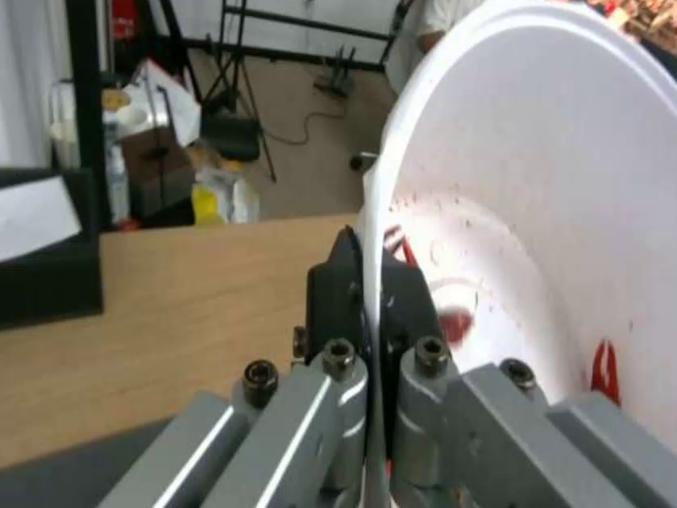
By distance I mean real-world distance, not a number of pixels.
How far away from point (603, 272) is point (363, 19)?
328.3 centimetres

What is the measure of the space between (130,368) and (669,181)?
1.744 ft

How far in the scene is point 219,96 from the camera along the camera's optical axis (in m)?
2.33

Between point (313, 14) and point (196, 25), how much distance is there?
0.87m

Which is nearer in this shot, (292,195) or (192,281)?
(192,281)

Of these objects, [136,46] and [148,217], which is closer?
[148,217]

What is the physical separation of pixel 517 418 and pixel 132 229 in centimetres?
92.8

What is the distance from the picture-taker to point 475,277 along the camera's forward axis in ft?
0.72

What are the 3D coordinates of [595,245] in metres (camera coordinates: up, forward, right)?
(0.003, 0.222, 0.142)

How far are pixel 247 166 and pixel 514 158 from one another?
2081 mm

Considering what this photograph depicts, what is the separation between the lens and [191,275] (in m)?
0.60

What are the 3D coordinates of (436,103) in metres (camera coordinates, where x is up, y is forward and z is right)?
(0.050, 0.178, 0.043)

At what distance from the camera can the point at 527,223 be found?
0.23 meters

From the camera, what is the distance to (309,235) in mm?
749

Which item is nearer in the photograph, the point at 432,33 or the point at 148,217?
the point at 148,217

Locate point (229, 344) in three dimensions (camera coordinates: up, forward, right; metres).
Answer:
(-0.097, 0.554, -0.157)

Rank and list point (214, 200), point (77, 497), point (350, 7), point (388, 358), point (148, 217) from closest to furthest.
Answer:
point (388, 358) → point (77, 497) → point (148, 217) → point (214, 200) → point (350, 7)

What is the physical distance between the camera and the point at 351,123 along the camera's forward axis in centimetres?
284.1

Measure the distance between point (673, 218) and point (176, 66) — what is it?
2.42 metres

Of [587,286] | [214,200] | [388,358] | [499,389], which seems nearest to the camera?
[499,389]

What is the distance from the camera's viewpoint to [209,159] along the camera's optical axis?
1856mm

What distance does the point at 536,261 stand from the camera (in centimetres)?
23.1

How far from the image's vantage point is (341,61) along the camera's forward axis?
3.14 metres
